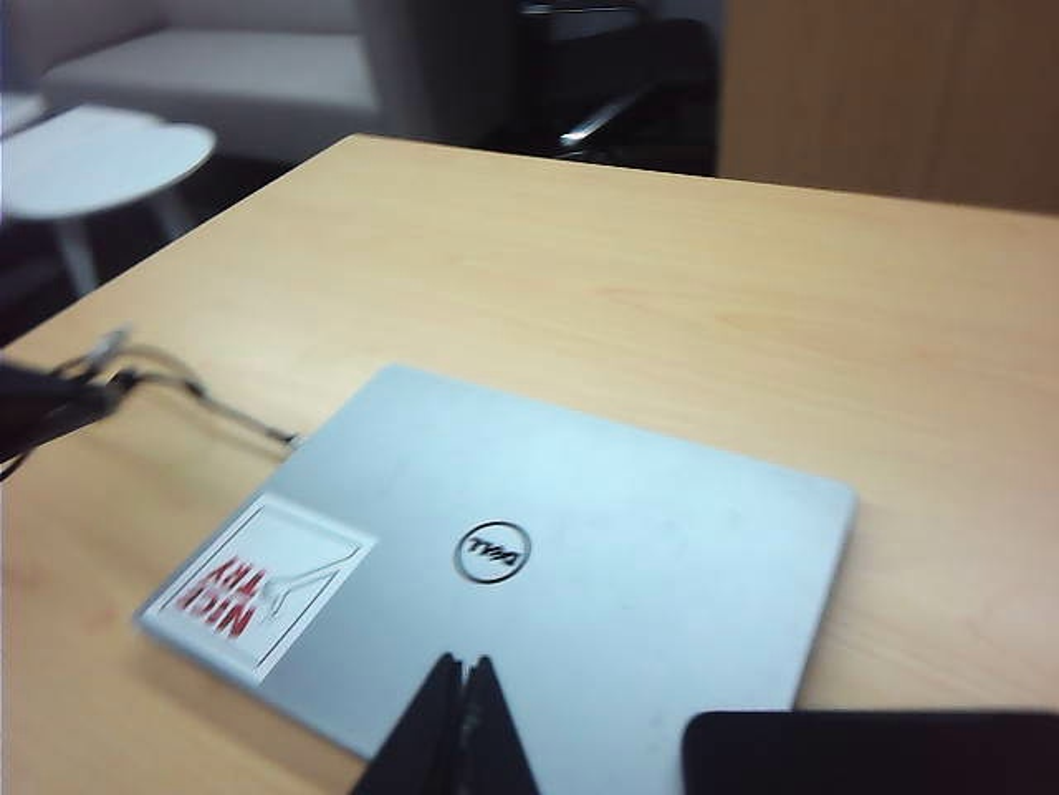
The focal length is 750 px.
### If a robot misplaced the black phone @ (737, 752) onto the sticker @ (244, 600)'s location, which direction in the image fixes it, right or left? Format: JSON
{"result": "right"}

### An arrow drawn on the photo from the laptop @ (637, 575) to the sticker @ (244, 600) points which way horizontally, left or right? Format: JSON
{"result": "left"}

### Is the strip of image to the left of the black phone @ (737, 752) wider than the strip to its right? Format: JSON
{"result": "yes"}

